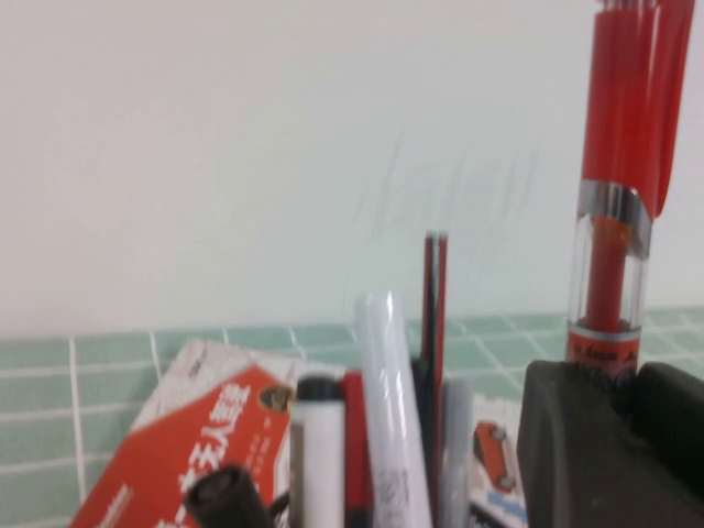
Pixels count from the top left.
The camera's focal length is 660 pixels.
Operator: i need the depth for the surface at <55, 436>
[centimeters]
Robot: 35.4 centimeters
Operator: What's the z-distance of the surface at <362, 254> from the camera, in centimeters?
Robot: 48.2 centimeters
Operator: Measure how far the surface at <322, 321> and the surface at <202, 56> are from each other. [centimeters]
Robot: 21.1 centimeters
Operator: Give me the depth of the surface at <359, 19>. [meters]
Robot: 0.396 meters
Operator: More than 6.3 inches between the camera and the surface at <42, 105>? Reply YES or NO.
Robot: YES
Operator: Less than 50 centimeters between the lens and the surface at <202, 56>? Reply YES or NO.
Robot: YES
